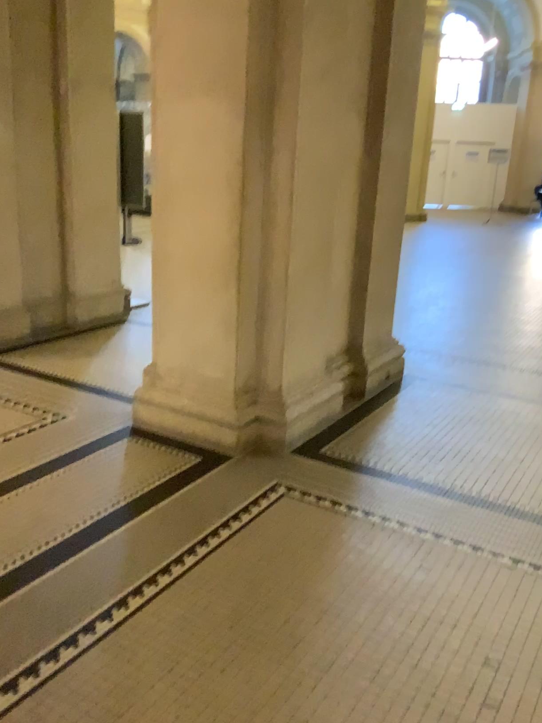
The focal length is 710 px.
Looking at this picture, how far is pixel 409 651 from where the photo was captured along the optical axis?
227 cm

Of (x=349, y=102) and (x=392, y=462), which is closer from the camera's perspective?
(x=392, y=462)

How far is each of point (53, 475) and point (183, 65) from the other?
2067mm

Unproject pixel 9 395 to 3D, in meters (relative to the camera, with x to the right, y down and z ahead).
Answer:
(-1.58, 0.20, 4.25)

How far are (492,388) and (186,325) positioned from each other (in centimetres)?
222

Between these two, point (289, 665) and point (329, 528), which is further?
point (329, 528)

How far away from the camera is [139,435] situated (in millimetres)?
3805

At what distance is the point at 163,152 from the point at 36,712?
2.62 metres

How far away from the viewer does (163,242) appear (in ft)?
12.3

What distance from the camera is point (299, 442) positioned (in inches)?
150

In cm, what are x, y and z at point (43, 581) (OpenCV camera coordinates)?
(-81, 78, 251)

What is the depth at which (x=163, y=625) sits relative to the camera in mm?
2330

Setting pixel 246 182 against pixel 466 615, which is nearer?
pixel 466 615

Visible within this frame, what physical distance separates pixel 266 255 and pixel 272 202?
10.7 inches

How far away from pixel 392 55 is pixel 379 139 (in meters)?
0.53

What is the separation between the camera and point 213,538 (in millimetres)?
2848

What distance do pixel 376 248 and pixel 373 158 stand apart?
55 centimetres

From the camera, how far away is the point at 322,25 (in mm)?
3420

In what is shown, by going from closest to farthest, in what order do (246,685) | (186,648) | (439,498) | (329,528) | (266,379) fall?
(246,685)
(186,648)
(329,528)
(439,498)
(266,379)

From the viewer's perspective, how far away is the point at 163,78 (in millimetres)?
3503

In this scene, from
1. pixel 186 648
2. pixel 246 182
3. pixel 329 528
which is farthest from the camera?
pixel 246 182

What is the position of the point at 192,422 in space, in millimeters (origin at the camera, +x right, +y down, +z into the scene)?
(-413, 321, 3749)

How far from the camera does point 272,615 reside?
241cm
